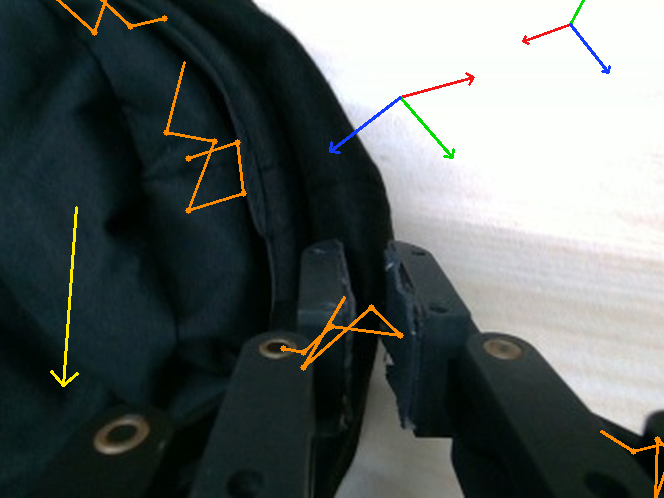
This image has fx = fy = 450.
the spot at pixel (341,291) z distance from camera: 8.2 centimetres
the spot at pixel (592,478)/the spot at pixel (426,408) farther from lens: the spot at pixel (426,408)
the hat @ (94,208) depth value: 9.3 centimetres
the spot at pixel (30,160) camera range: 9.4 centimetres
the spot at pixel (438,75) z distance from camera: 16.2 centimetres
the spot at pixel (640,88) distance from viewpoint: 15.1 centimetres
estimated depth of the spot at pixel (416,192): 15.9 centimetres
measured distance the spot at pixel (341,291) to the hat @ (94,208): 5.5 centimetres
